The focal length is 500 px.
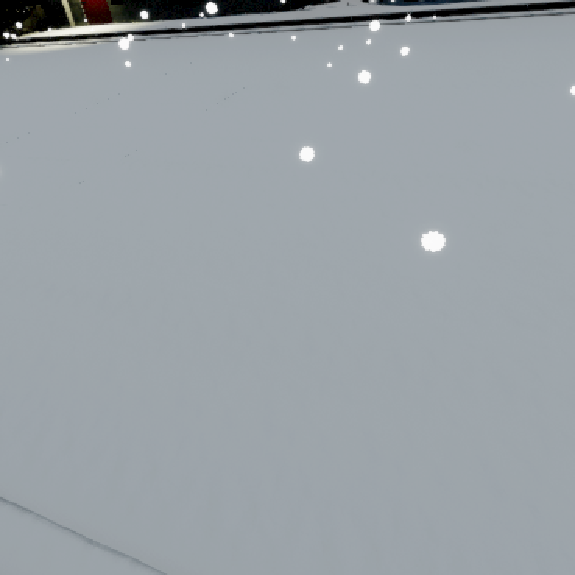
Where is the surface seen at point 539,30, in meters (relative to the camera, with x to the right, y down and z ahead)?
(5.84, -5.96, 10.62)

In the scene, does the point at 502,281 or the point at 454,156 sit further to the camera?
the point at 454,156

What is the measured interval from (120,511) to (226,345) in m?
1.25

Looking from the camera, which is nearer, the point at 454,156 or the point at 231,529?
the point at 231,529

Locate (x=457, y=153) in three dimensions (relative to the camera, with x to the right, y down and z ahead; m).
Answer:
(2.06, -1.65, 5.80)

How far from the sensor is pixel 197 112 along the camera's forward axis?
8.78 meters

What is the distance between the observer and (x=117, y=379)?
11.8ft

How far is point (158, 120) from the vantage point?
8712 mm

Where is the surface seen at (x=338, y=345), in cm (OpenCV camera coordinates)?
(36, 38, 351)

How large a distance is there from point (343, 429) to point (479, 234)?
2322mm

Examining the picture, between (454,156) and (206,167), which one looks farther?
(206,167)

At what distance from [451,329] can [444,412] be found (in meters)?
0.71

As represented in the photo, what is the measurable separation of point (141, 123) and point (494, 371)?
7.62 metres

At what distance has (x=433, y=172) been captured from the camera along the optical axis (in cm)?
547

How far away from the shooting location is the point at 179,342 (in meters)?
3.81

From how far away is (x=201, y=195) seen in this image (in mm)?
5854

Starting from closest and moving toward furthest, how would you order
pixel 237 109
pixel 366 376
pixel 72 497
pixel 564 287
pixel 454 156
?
pixel 72 497 < pixel 366 376 < pixel 564 287 < pixel 454 156 < pixel 237 109

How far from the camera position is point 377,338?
3503 mm

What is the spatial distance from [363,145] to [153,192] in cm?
277

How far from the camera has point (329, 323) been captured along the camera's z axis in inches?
147

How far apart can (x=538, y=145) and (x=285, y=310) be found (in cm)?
396

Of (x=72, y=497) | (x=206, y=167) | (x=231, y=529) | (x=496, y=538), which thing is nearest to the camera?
(x=496, y=538)

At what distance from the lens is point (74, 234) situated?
553 cm
